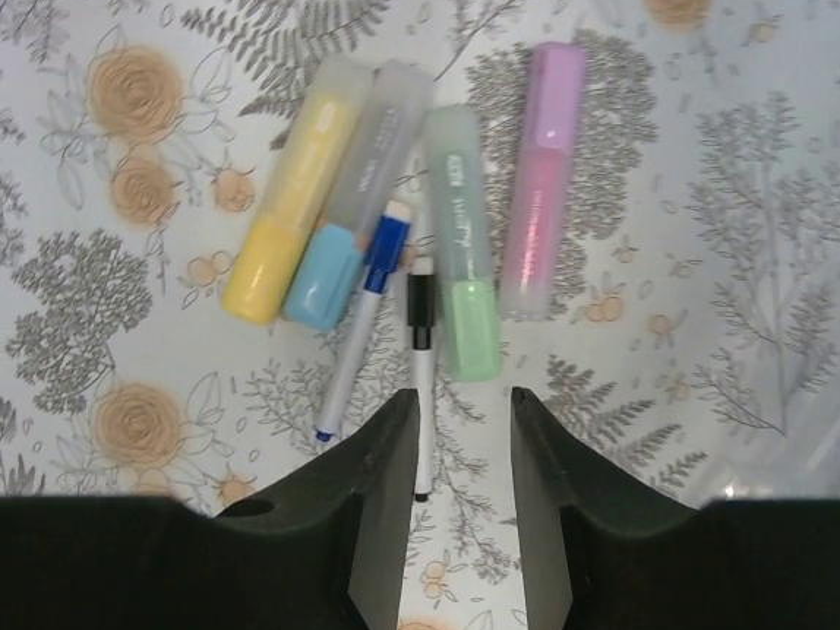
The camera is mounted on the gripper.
If the gripper must move toward the orange-capped highlighter at (x=324, y=127), should it shift right or left in the camera image?

Left

Counting everything to the gripper's right as seen by the camera, is the orange-capped highlighter at (x=324, y=127) one of the things counted?

No

If the hand sits mid-frame, which side of it, right or left, has less room to spare because of the pink highlighter at (x=558, y=65)?

Right

